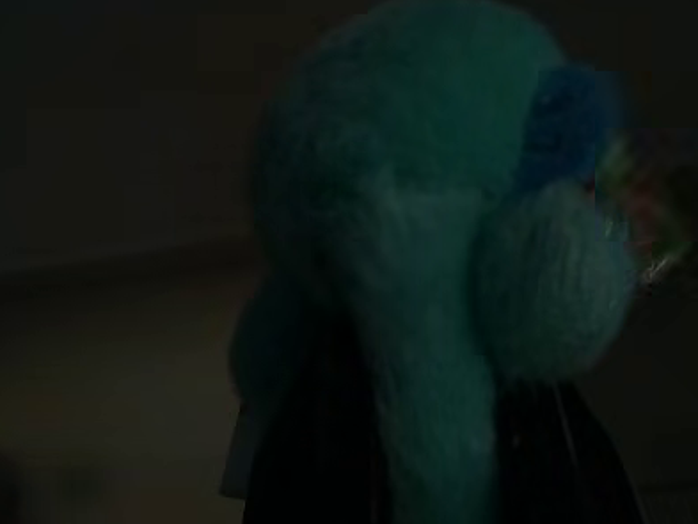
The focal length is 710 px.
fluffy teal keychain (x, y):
[420, 302]
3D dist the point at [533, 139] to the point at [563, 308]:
1.0 in
